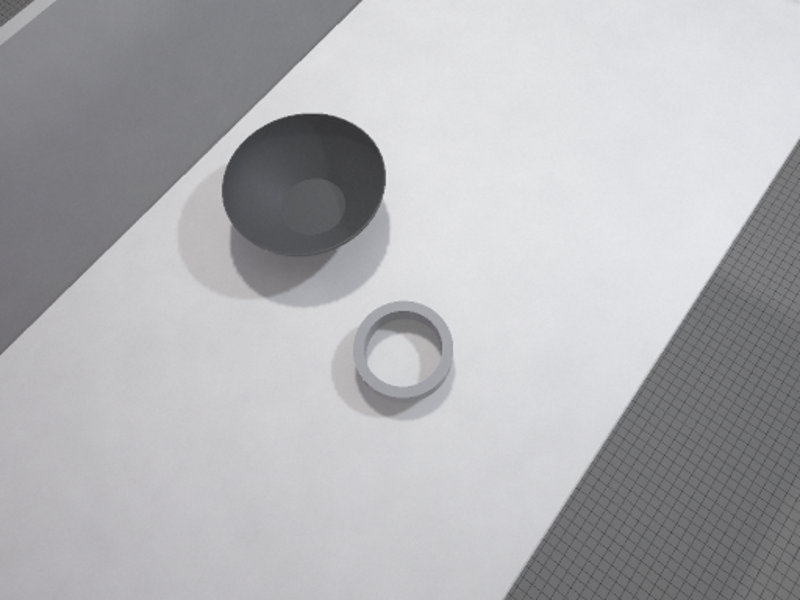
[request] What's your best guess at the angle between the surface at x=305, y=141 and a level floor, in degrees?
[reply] 46 degrees.
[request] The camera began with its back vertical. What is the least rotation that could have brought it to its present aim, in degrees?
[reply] 69 degrees.
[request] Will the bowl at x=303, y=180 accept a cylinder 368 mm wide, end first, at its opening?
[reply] No.
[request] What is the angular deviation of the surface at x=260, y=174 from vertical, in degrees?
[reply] 47 degrees.
